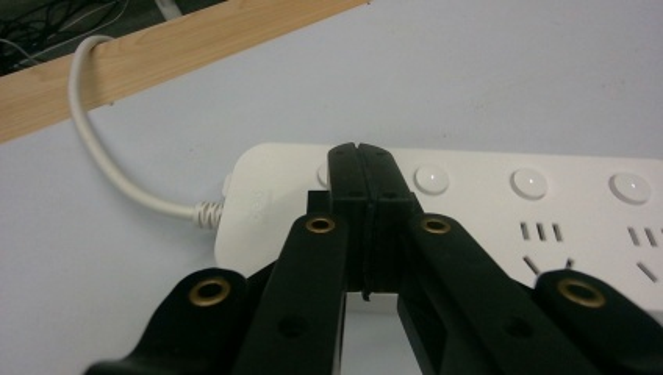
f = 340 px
[request] Quick one: depth of the point at (360, 228), in inches?
[reply] approx. 3.2 in
[request] Tell me the distance between the point at (526, 99) and the point at (458, 244). [inches]
[reply] approx. 7.5 in
[request] Does the point at (127, 308) sit beyond the 12 in mark from the camera? True or false?
[reply] false
[request] What depth would a depth sensor at the camera report for the point at (594, 172), in inches?
[reply] approx. 6.0 in
[request] How far is the point at (360, 228) to the point at (114, 346), in inches?
[reply] approx. 5.3 in
[request] Distance of the point at (559, 322) from the lens, in inches?
[reply] approx. 2.2 in
